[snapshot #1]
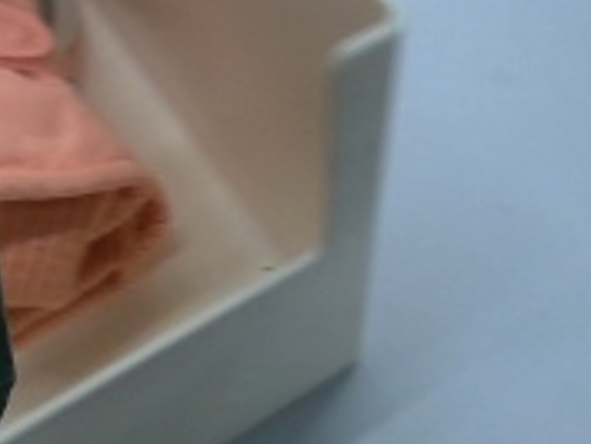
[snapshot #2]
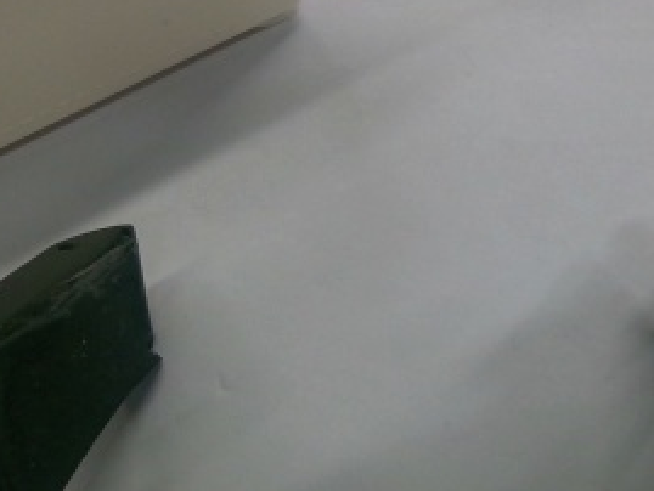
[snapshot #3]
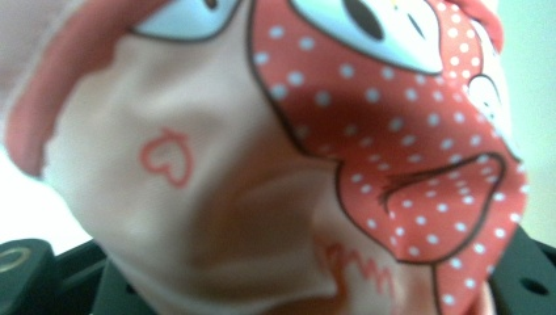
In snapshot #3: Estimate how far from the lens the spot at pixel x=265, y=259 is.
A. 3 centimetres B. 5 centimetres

B. 5 centimetres

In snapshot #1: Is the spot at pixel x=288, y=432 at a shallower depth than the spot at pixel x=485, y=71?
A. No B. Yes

B. Yes

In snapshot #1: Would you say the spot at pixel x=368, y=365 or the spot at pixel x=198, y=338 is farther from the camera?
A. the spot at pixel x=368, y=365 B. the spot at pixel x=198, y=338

A. the spot at pixel x=368, y=365

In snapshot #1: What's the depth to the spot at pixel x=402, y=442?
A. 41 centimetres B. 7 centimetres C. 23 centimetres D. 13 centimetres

C. 23 centimetres

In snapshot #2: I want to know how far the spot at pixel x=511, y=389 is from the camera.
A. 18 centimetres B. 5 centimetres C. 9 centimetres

C. 9 centimetres

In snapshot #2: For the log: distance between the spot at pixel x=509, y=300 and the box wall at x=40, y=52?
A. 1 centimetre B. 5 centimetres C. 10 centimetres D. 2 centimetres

C. 10 centimetres

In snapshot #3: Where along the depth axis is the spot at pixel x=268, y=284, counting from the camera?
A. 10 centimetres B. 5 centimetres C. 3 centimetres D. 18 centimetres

B. 5 centimetres

